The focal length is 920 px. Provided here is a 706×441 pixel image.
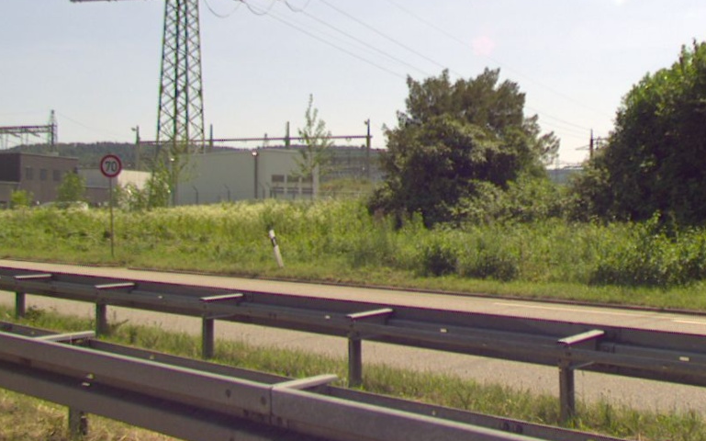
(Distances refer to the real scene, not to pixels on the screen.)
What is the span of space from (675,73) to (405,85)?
37.5 feet

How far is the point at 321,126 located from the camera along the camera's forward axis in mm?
37714

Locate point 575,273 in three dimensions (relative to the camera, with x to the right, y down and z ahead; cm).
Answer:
(457, 105, 1850)

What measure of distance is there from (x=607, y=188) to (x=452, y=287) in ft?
28.7

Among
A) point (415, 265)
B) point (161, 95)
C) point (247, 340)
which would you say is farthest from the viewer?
point (161, 95)

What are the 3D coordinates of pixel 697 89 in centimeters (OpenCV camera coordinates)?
(946, -349, 2440)

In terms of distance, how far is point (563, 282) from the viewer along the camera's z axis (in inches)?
731

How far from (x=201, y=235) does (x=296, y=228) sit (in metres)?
3.76

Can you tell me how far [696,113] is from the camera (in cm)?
2422

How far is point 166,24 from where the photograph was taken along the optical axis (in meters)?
66.7

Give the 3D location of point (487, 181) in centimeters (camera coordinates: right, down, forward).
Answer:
(466, -132, 3142)

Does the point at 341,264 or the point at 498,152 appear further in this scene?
the point at 498,152

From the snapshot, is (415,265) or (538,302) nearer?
(538,302)

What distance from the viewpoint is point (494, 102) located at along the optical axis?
34.9 m

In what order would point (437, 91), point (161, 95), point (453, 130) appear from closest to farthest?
point (453, 130)
point (437, 91)
point (161, 95)

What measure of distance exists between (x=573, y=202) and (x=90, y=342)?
19.0 meters

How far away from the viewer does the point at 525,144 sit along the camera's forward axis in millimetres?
31478

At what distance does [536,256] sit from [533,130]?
51.8 feet

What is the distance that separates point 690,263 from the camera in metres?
17.0

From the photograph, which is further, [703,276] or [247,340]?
[703,276]

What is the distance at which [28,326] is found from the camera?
1075cm

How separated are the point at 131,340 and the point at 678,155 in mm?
19661

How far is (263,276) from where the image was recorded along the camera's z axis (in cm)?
2350
